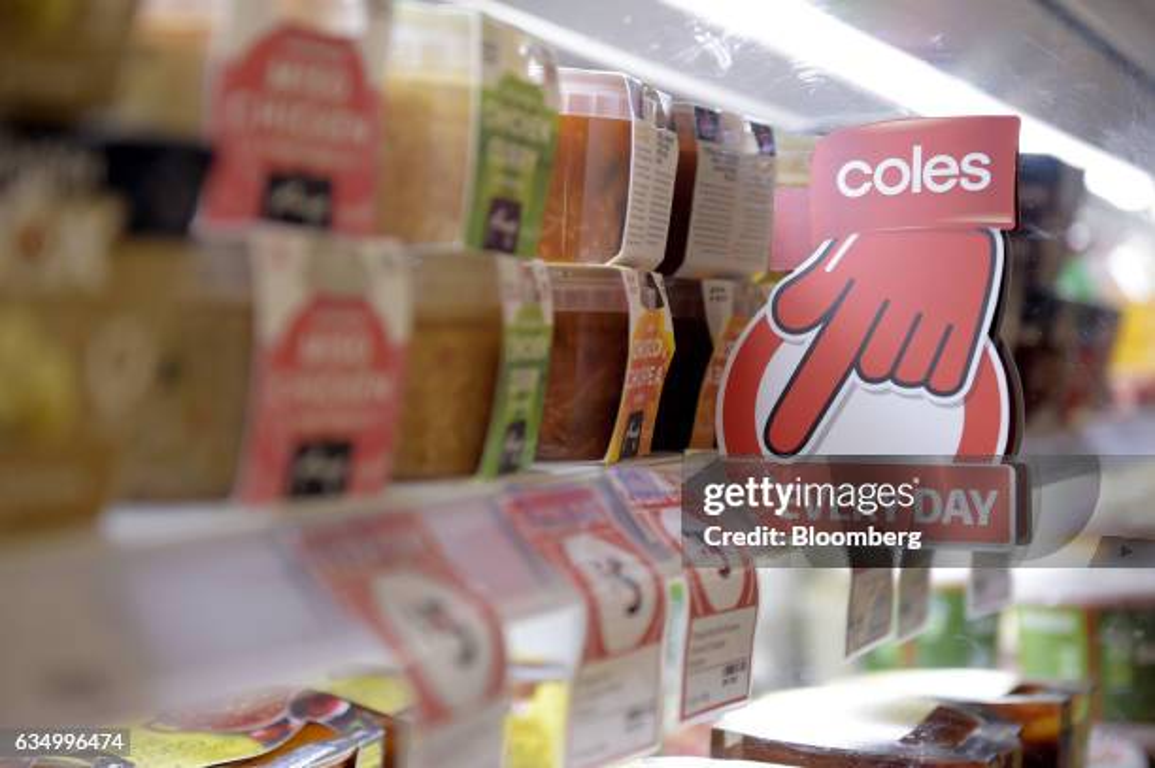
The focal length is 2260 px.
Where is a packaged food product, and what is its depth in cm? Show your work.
Pixel: (323, 365)
Opposite edges: (312, 495), (334, 236)
Size in pixels = sqrt((334 - 312)^2 + (495 - 236)^2) = 260 px
True size: about 9.9 cm
Distance from the camera = focal length * true size / size in pixels = 2260 * 9.9 / 260 = 86.1 cm
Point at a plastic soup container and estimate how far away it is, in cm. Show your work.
Pixel: (610, 172)
Opposite edges: (604, 263), (616, 72)
Size in pixels = sqrt((616 - 604)^2 + (263 - 72)^2) = 191 px
True size: about 9.4 cm
Distance from the camera = focal length * true size / size in pixels = 2260 * 9.4 / 191 = 111.2 cm
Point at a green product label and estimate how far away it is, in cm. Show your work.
Pixel: (519, 368)
Opposite edges: (506, 472), (533, 263)
Size in pixels = sqrt((533 - 506)^2 + (472 - 263)^2) = 211 px
True size: about 9.4 cm
Distance from the camera = focal length * true size / size in pixels = 2260 * 9.4 / 211 = 100.7 cm
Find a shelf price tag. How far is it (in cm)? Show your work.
Pixel: (708, 601)
Opposite edges: (653, 470), (736, 702)
Size in pixels = sqrt((736 - 653)^2 + (702 - 470)^2) = 246 px
True size: about 12.1 cm
Distance from the camera = focal length * true size / size in pixels = 2260 * 12.1 / 246 = 111.2 cm
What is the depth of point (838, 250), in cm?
118.2
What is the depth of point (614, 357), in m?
1.12
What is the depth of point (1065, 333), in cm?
121.6
